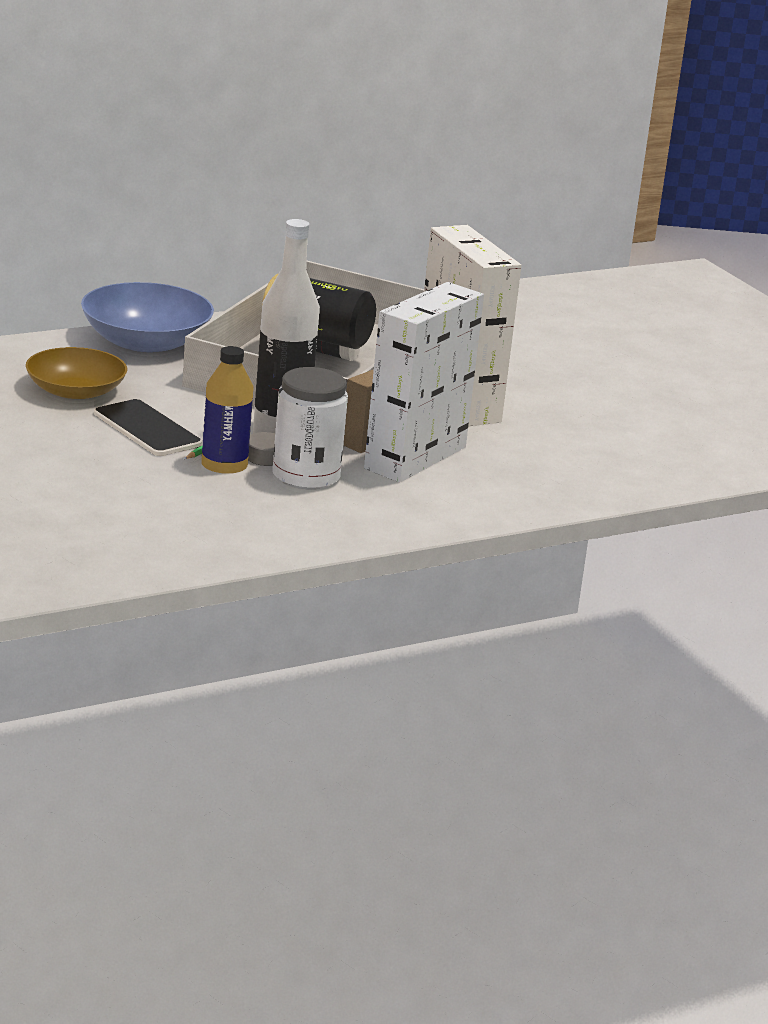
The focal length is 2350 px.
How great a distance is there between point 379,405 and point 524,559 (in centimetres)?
137.5

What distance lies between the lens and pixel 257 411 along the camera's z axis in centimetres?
315.4

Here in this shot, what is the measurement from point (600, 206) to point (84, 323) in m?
0.97

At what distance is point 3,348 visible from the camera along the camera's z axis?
3.36 metres

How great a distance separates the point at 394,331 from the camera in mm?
3009

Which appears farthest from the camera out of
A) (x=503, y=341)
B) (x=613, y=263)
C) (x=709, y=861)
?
(x=613, y=263)

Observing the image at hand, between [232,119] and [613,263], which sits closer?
[232,119]

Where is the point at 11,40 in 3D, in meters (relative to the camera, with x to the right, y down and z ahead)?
(-0.546, -0.691, 3.451)

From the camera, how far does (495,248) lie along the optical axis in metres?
3.23

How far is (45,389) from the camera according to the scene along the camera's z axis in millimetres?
3203

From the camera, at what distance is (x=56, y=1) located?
345.9 centimetres

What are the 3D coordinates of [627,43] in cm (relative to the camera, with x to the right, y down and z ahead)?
(41.3, -79.4, 399.1)

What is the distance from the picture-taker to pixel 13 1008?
330.9cm

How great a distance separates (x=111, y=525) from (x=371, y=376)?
44.8 cm

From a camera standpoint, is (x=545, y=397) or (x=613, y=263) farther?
(x=613, y=263)

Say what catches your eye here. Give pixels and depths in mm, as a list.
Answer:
- bowl (146, 314): 3486 mm
- bottle (227, 415): 3023 mm

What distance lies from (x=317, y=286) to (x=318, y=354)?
12.6 cm

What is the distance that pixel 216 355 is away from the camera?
3256 millimetres
